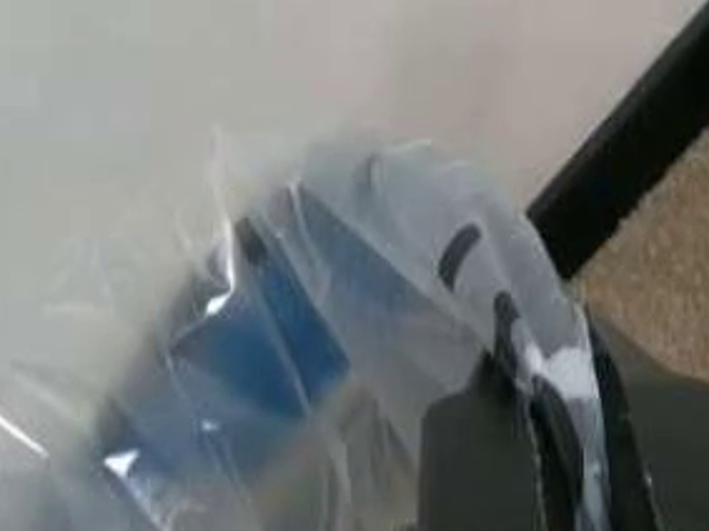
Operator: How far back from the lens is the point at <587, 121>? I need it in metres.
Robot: Estimated at 0.458 m.
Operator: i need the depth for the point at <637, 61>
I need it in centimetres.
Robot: Maybe 44.1 cm.
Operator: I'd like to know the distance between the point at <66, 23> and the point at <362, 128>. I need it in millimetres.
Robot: approx 147 mm
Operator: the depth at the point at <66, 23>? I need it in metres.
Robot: Depth: 0.407 m.
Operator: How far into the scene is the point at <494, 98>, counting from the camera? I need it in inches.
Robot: 17.6 in, roughly.
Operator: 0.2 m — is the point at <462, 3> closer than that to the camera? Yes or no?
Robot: no
